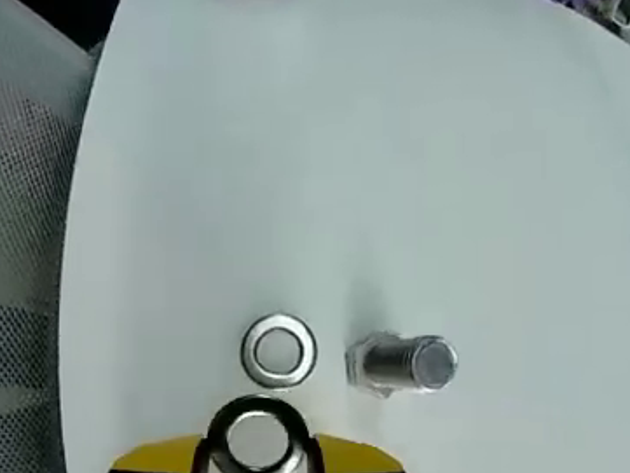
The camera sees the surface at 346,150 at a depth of 21.5 cm.
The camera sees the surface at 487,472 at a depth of 16.7 cm.
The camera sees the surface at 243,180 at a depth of 20.0 cm.
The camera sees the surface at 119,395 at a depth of 15.3 cm.
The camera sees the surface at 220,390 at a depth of 16.3 cm.
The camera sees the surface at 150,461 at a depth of 7.3 cm.
